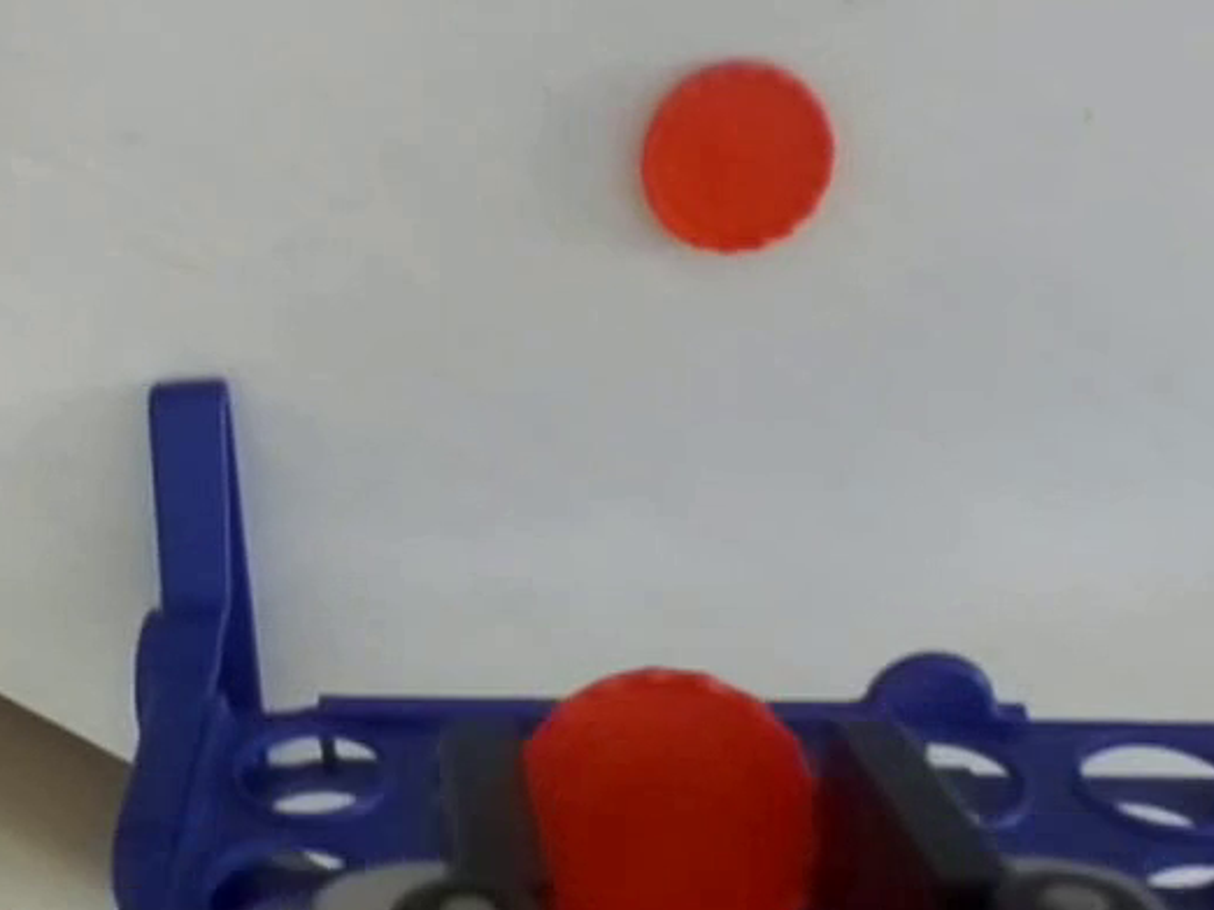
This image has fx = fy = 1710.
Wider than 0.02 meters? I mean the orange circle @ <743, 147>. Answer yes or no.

Yes.

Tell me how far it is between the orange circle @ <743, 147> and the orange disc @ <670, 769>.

Around 0.159 meters.

